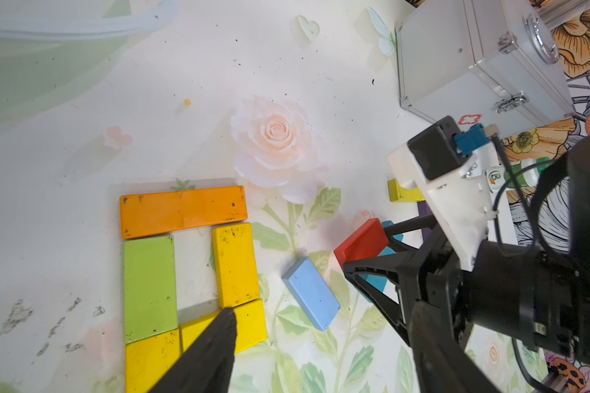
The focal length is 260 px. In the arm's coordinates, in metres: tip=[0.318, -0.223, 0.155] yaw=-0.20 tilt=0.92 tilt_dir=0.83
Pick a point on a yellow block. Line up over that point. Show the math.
Yellow block: pixel (235, 265)
Spot straight below the gripper: (230, 288)
Gap right in the image ≈ 0.003 m
Gap up in the image ≈ 0.017 m
Image right, in the arm's axes = (cos(yaw), sin(yaw)) = (cos(-0.20), sin(-0.20)) = (0.980, -0.199)
Image up, in the arm's axes = (-sin(yaw), cos(yaw)) = (0.199, 0.980)
Move = gap right × image right + gap up × image up = 0.003 × (0.980, -0.199) + 0.017 × (0.199, 0.980) = (0.006, 0.016) m
Target = tip + move = (0.318, -0.223) + (0.006, 0.016) = (0.324, -0.207) m
Length of the move = √(0.006² + 0.016²) = 0.017 m
Lined up to begin with (within 0.02 m)? 0.017 < 0.02, so yes
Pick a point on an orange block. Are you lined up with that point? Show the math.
Orange block: pixel (182, 211)
Spot straight below the gripper: (230, 288)
Gap right in the image ≈ -0.041 m
Gap up in the image ≈ 0.054 m
Image right, in the arm's axes = (cos(yaw), sin(yaw)) = (cos(-0.20), sin(-0.20)) = (0.980, -0.199)
Image up, in the arm's axes = (-sin(yaw), cos(yaw)) = (0.199, 0.980)
Move = gap right × image right + gap up × image up = -0.041 × (0.980, -0.199) + 0.054 × (0.199, 0.980) = (-0.029, 0.061) m
Target = tip + move = (0.318, -0.223) + (-0.029, 0.061) = (0.289, -0.162) m
Length of the move = √((-0.029)² + 0.061²) = 0.068 m
Lined up (within 0.02 m)? 0.068 ≥ 0.02, so no
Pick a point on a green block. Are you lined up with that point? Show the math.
Green block: pixel (149, 288)
Spot straight below the gripper: (230, 288)
Gap right in the image ≈ -0.054 m
Gap up in the image ≈ 0.003 m
Image right, in the arm's axes = (cos(yaw), sin(yaw)) = (cos(-0.20), sin(-0.20)) = (0.980, -0.199)
Image up, in the arm's axes = (-sin(yaw), cos(yaw)) = (0.199, 0.980)
Move = gap right × image right + gap up × image up = -0.054 × (0.980, -0.199) + 0.003 × (0.199, 0.980) = (-0.052, 0.014) m
Target = tip + move = (0.318, -0.223) + (-0.052, 0.014) = (0.266, -0.209) m
Length of the move = √((-0.052)² + 0.014²) = 0.054 m
Lined up (within 0.02 m)? 0.054 ≥ 0.02, so no
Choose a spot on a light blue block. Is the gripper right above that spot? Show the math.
Light blue block: pixel (310, 292)
Spot straight below the gripper: (230, 288)
Gap right in the image ≈ 0.073 m
Gap up in the image ≈ -0.007 m
Image right, in the arm's axes = (cos(yaw), sin(yaw)) = (cos(-0.20), sin(-0.20)) = (0.980, -0.199)
Image up, in the arm's axes = (-sin(yaw), cos(yaw)) = (0.199, 0.980)
Move = gap right × image right + gap up × image up = 0.073 × (0.980, -0.199) + (-0.007) × (0.199, 0.980) = (0.070, -0.021) m
Target = tip + move = (0.318, -0.223) + (0.070, -0.021) = (0.388, -0.244) m
Length of the move = √(0.070² + (-0.021)²) = 0.073 m
Lined up (within 0.02 m)? 0.073 ≥ 0.02, so no
